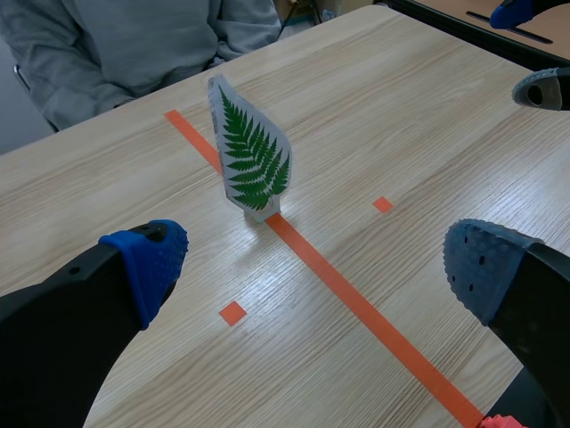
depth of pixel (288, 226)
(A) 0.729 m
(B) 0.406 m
B
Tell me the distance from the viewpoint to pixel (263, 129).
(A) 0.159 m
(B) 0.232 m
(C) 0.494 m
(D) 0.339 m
D
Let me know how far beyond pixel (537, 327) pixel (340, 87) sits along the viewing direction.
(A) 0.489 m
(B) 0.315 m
A
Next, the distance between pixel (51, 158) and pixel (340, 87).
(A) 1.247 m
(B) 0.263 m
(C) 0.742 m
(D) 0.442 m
D
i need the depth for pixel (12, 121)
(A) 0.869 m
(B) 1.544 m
A
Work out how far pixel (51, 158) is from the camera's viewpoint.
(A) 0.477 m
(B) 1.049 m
A
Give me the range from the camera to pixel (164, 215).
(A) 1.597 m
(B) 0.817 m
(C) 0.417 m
C
